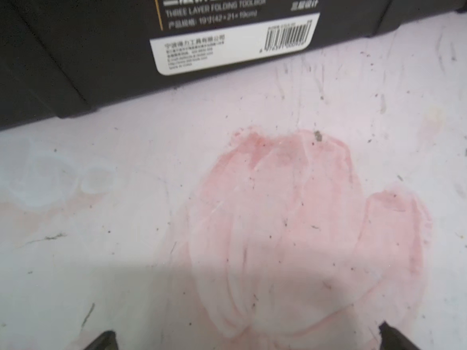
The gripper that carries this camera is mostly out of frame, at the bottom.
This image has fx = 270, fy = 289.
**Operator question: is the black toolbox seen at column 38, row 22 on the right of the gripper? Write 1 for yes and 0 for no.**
0

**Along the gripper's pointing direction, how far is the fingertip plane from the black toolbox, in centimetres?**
5.2 cm.

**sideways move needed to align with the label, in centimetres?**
Left: 0.6 cm.

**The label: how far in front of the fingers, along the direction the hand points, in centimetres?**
8.5 cm.

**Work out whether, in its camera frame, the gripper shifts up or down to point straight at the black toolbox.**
Up.

